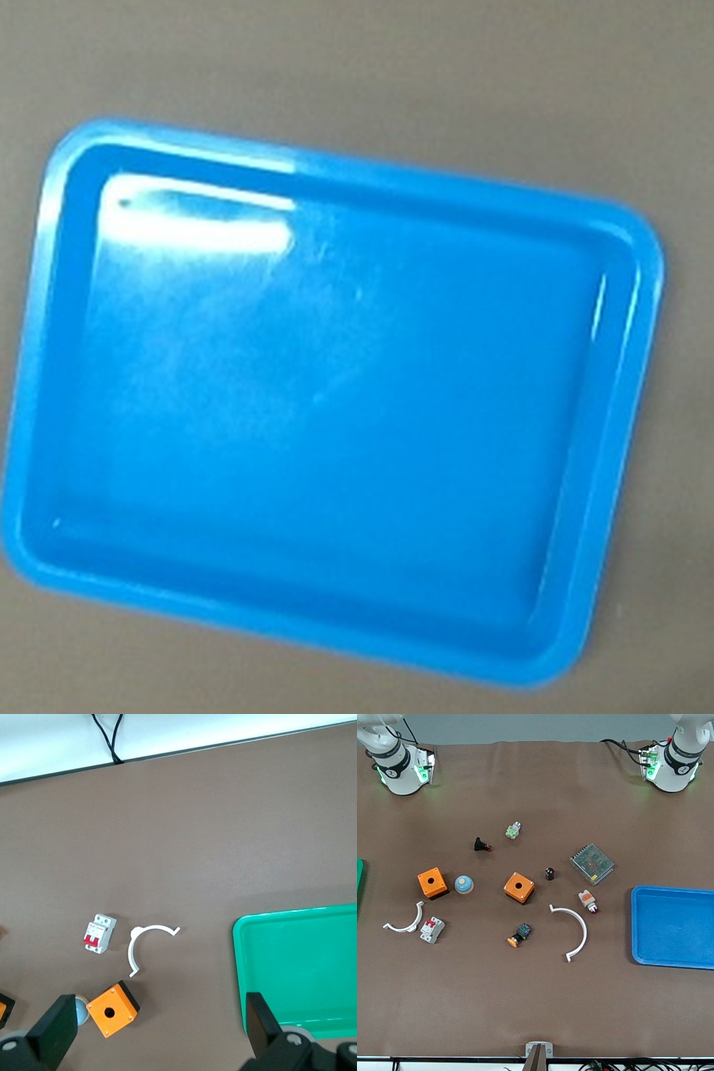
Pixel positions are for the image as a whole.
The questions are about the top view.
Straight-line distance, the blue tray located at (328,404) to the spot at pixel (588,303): 15.3 centimetres.
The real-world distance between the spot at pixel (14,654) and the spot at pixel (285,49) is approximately 38.5 centimetres.
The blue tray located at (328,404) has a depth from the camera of 57.9 centimetres.
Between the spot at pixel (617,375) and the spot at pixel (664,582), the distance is 12.6 centimetres.
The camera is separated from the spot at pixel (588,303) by 56.6 centimetres.
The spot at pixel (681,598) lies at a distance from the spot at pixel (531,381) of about 14.8 centimetres.
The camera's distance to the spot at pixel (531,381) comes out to 57.1 centimetres.
